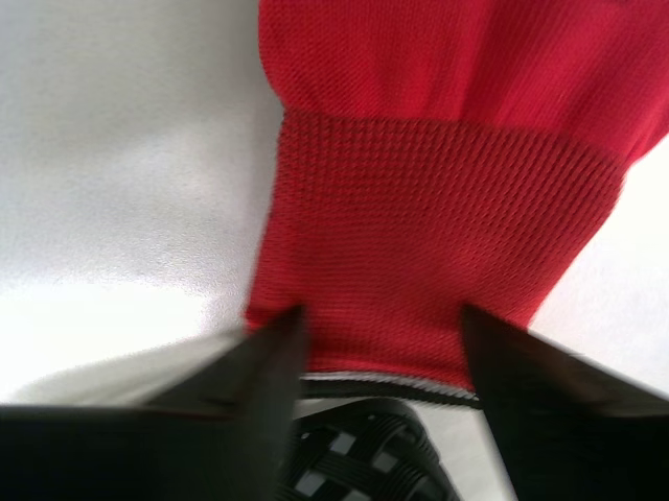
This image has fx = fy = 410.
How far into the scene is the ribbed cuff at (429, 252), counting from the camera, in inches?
4.6
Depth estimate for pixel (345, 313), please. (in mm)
125
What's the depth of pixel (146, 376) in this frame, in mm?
131
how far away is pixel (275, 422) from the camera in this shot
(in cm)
7.0
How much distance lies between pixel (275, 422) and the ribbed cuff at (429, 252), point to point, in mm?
65
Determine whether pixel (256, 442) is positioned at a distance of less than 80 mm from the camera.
Yes.
